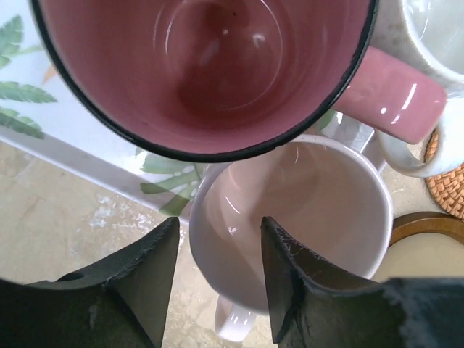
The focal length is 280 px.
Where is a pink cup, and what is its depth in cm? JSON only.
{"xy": [199, 80], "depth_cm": 17.8}
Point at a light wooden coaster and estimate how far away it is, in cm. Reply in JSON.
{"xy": [445, 186], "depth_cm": 20.9}
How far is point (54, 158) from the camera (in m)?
0.19
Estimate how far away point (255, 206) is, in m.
0.21
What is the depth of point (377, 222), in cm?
12.4
